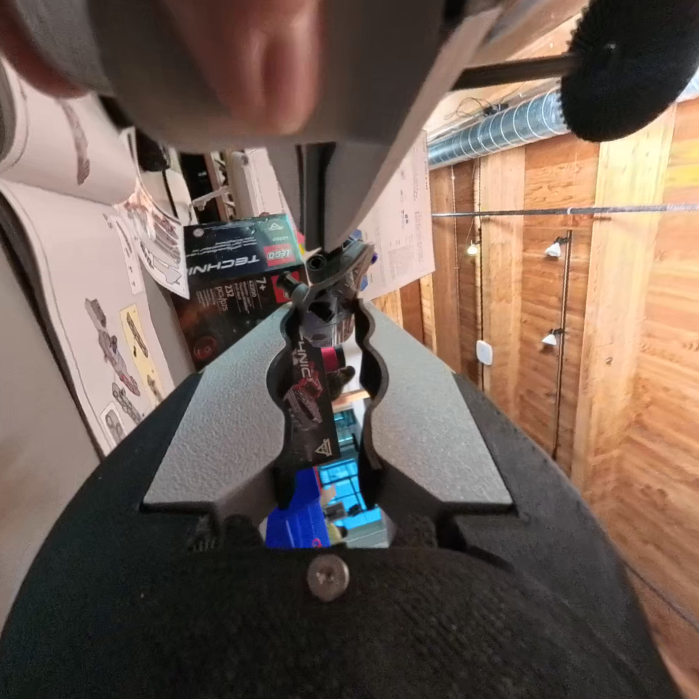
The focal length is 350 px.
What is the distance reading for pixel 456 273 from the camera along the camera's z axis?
16.197ft

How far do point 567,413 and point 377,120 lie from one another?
14.094 feet

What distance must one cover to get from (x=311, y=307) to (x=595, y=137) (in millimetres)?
1374

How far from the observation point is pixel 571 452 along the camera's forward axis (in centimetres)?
377.9

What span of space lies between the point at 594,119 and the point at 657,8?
24.0 cm

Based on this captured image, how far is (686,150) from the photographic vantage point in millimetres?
2173

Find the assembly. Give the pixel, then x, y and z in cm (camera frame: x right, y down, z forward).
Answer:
(332, 279), at (-0.6, -2.4, 11.5)

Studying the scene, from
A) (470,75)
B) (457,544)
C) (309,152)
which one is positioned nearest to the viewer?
(457,544)

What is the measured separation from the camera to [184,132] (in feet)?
0.139

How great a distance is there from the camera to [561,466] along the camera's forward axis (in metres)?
3.953

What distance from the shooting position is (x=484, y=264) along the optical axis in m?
3.713

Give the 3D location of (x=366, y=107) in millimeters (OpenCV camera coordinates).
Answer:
(3, -44, 61)

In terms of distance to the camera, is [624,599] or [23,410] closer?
[624,599]

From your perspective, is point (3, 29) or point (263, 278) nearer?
point (3, 29)

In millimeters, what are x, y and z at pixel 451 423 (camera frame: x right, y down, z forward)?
(23, 17, 81)

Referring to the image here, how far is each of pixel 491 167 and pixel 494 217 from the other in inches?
18.32

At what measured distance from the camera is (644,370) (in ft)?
9.268

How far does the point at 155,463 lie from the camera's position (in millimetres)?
68
